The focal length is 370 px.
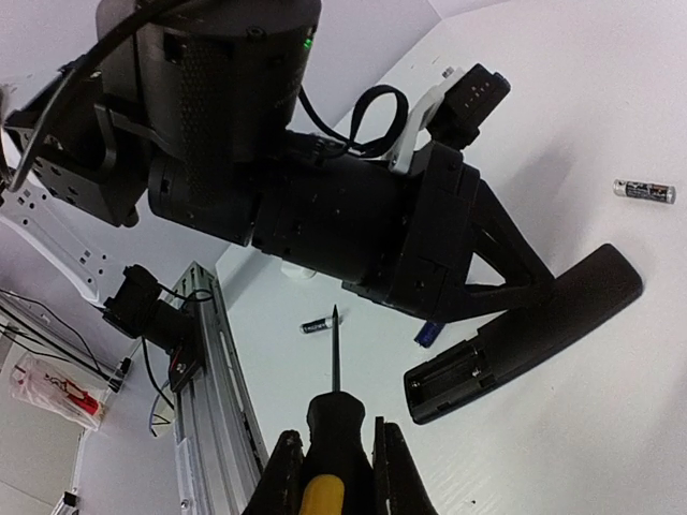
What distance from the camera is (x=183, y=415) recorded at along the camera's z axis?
389mm

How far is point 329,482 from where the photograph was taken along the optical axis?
7.1cm

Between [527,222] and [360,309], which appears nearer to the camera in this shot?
[527,222]

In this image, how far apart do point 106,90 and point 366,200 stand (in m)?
0.110

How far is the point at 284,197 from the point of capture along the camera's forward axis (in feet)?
0.475

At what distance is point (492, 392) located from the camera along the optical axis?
0.183m

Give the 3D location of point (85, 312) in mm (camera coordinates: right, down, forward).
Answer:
(-497, 108, 613)

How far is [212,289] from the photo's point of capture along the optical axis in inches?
23.39

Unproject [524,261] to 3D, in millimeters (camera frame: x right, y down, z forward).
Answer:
(91, 1, 162)

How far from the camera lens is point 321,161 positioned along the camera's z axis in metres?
0.147

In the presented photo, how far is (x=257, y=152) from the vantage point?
120 mm

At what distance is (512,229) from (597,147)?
14.5 centimetres

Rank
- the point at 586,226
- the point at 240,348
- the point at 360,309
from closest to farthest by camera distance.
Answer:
the point at 586,226 < the point at 360,309 < the point at 240,348

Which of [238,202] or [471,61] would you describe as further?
[471,61]

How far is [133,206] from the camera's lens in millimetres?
158

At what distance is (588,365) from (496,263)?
73mm

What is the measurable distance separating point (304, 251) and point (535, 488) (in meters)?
0.156

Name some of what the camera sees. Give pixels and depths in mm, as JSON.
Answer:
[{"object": "screwdriver", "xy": [336, 407], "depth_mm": 99}]
